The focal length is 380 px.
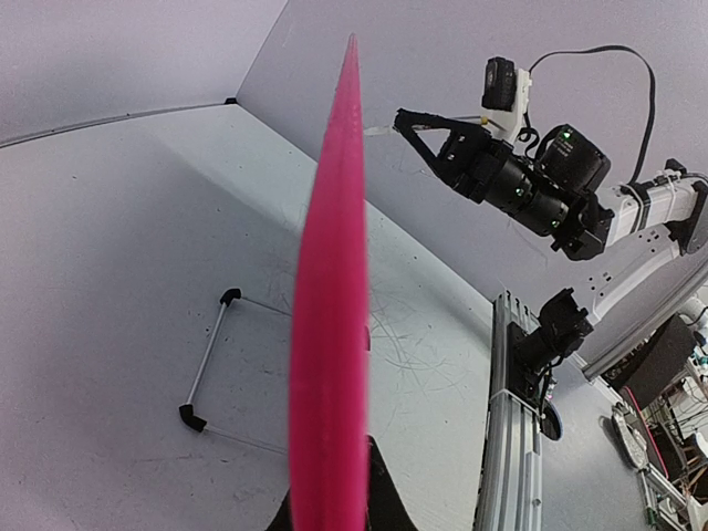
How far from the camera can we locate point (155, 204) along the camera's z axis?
0.42m

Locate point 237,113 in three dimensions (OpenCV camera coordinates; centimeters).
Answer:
(-22.6, -30.7, 73.4)

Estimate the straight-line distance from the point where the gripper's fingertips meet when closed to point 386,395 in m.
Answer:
0.33

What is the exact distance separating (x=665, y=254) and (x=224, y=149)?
730 mm

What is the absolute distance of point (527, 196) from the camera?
1.141 feet

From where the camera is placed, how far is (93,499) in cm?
18.0

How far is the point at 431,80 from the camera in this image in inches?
25.56

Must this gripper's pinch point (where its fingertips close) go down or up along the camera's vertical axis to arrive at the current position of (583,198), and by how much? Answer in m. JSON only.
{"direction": "up", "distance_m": 0.117}

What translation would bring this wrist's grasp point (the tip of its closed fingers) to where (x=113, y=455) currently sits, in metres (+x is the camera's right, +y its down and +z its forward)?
(-0.168, 0.090, 0.119)

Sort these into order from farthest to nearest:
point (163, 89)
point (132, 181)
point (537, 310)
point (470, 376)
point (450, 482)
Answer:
point (537, 310) > point (163, 89) > point (470, 376) > point (132, 181) > point (450, 482)

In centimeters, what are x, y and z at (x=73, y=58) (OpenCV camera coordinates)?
(-37.2, -27.6, 37.4)

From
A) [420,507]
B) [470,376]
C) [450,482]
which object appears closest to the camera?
[420,507]

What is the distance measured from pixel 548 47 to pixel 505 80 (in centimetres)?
38.7

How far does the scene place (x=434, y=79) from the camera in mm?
647

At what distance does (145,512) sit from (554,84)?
0.82m

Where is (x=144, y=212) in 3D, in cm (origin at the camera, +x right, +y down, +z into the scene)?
(-23.6, -5.4, 39.9)

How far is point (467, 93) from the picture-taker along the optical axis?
636 mm

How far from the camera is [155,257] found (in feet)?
1.21

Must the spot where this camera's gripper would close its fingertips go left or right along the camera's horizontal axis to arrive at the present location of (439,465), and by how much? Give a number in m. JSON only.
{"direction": "right", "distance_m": 0.105}

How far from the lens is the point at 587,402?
0.67 m

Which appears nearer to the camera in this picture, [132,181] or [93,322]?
[93,322]

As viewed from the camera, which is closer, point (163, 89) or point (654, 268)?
point (654, 268)

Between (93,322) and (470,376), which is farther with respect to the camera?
(470,376)

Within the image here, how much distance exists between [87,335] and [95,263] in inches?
3.28

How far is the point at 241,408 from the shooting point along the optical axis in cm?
30.4

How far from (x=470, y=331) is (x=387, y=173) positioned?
35.3 cm

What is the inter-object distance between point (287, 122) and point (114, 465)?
2.391ft
